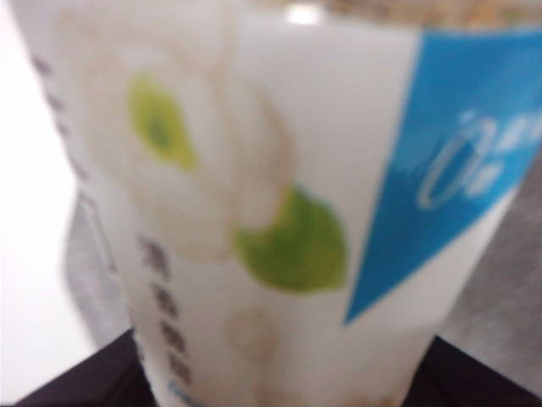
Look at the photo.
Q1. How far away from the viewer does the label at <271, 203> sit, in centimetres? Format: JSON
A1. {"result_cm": 5.1}

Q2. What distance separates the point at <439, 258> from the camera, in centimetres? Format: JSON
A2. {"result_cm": 6.9}

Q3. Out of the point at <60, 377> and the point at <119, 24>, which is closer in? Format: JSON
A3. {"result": "point at <119, 24>"}

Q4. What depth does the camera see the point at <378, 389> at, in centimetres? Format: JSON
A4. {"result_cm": 6.2}

